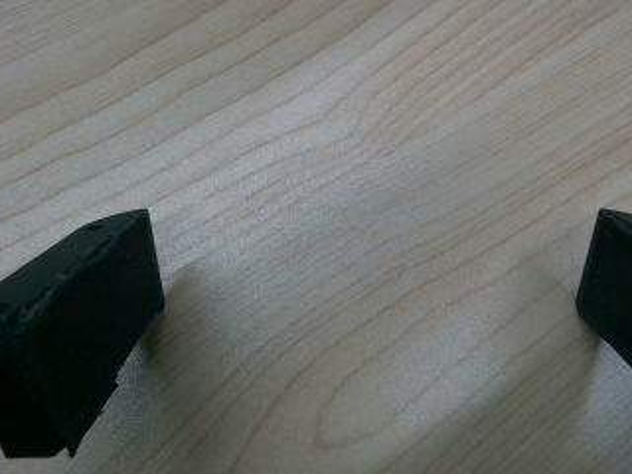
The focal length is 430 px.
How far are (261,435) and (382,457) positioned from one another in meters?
0.025

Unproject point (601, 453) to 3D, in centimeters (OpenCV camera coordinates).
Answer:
(5.8, 4.4, 8.3)

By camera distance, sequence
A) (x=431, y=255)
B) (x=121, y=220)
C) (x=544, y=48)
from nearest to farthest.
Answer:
1. (x=121, y=220)
2. (x=431, y=255)
3. (x=544, y=48)

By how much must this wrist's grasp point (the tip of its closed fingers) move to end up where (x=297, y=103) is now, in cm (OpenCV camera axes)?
(-2.1, -3.9, 0.7)

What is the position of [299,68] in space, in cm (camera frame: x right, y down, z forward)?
(-0.5, -4.8, 12.2)

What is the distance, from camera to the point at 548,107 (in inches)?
4.53

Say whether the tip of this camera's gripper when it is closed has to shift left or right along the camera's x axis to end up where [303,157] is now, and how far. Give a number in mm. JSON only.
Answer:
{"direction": "left", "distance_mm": 19}

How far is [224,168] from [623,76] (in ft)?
0.381

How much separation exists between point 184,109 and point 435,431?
0.101 metres

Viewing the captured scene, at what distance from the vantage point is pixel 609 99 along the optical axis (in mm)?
115

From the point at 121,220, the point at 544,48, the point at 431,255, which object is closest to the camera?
the point at 121,220

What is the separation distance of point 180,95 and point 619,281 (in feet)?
0.370

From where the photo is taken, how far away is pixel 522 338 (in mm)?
92

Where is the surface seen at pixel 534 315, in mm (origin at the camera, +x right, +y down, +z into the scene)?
(49, 18, 94)

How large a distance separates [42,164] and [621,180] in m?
0.149

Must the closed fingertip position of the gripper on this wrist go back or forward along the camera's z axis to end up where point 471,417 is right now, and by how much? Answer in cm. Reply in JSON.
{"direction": "back", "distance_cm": 2.4}

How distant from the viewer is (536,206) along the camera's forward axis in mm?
104

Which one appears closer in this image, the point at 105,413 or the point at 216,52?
the point at 105,413

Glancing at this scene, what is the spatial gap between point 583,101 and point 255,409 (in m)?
0.118

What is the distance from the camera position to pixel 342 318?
0.316 feet

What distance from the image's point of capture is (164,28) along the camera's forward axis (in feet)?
0.424

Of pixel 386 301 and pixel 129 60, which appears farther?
pixel 129 60

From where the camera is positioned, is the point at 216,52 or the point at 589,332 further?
the point at 216,52

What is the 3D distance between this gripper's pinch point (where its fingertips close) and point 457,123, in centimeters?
4.0

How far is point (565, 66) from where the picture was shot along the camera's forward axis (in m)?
0.120

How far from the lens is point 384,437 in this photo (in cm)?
8.7

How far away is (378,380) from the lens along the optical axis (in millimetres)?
91
